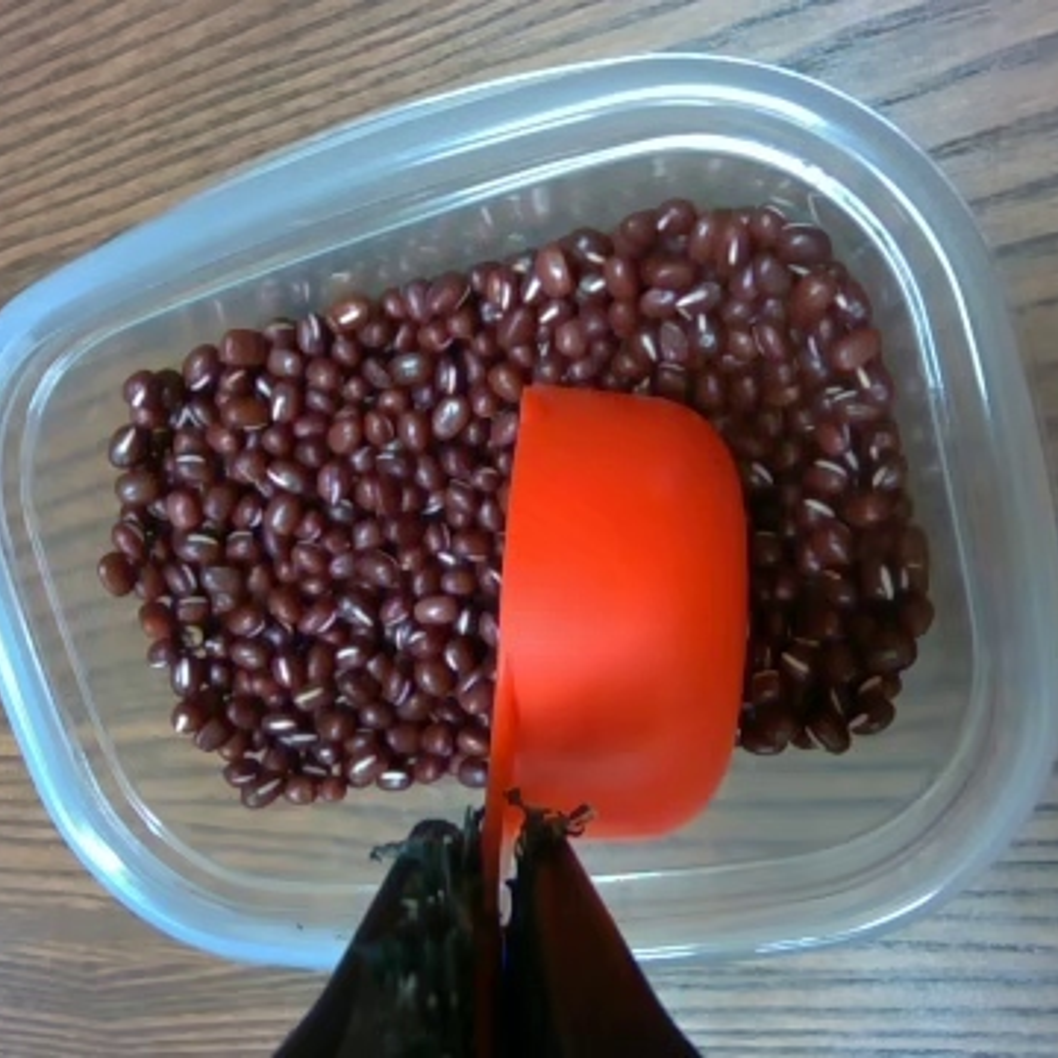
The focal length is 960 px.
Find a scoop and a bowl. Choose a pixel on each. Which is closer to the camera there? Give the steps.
Scoop: pixel (627, 533), depth ≈ 11.7 cm
Bowl: pixel (836, 839), depth ≈ 19.5 cm
Compare the depths: 11.7 < 19.5
Answer: scoop
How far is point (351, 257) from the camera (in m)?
0.14
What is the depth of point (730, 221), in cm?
14.1
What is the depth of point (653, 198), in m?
0.14
